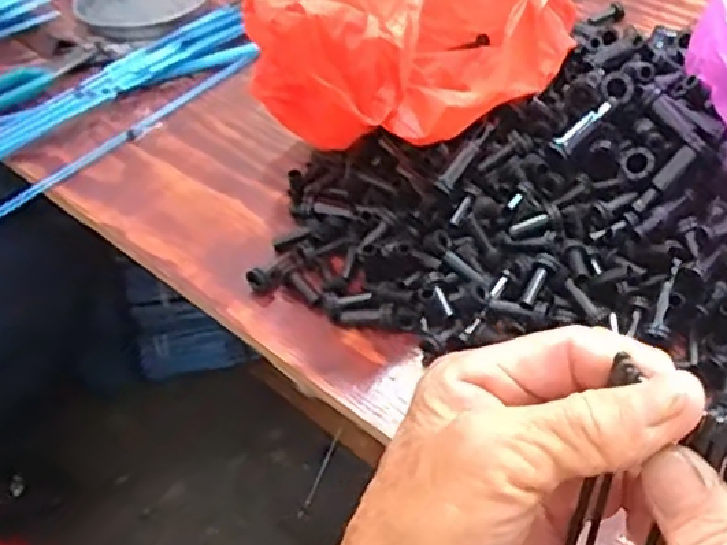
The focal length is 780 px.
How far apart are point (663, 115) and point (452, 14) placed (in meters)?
0.22

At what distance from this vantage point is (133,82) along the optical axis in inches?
31.44

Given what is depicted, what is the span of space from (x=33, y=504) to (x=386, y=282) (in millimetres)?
812

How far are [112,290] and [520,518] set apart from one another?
50.03 inches

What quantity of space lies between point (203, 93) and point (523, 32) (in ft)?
1.15

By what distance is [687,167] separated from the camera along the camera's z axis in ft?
1.72

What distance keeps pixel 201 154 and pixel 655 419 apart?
59.0cm

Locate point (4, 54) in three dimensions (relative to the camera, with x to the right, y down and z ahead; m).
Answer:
(-0.338, -0.210, 0.876)

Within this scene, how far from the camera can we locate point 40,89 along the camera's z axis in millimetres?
821

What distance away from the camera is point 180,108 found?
0.79 m

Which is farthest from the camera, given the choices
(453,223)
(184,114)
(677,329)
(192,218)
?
(184,114)

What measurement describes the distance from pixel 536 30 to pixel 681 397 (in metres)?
0.44

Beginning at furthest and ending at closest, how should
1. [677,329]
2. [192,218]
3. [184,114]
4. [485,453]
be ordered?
1. [184,114]
2. [192,218]
3. [677,329]
4. [485,453]

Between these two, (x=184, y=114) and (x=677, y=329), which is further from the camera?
(x=184, y=114)

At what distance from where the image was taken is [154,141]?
2.429 ft

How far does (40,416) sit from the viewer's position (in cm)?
109.5

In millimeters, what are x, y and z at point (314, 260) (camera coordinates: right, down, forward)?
(-29, -6, 587)

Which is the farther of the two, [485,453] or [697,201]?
[697,201]

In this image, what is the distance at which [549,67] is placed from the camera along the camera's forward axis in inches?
22.58

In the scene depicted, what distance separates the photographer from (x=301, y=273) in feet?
1.91

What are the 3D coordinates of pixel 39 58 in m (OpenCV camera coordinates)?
(-0.300, -0.203, 0.854)

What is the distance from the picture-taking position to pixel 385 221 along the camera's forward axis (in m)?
0.59
